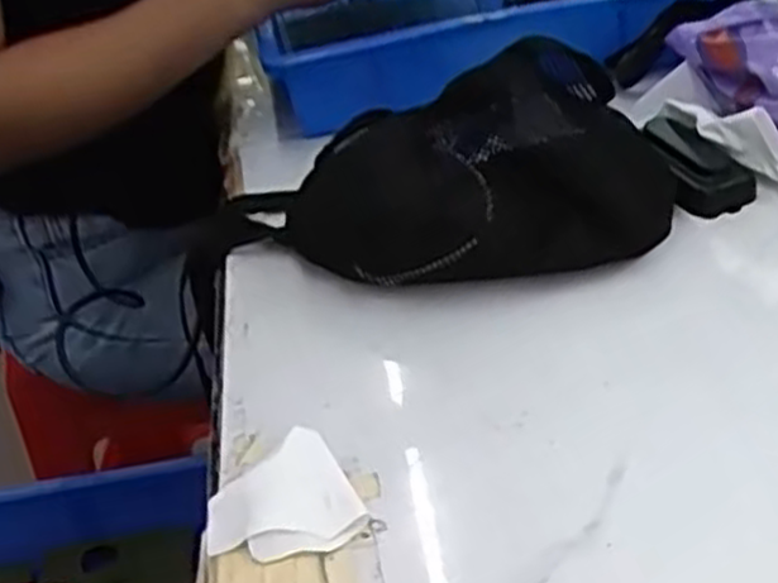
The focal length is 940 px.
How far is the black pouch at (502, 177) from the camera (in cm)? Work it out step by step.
Endpoints: (283, 239), (613, 82)
True size ~ 22.3 cm
Size in pixels = sqrt((613 - 283)**2 + (239 - 82)**2) = 365 px
Distance = focal length * true size / size in pixels = 940 * 22.3 / 365 = 57.4 cm
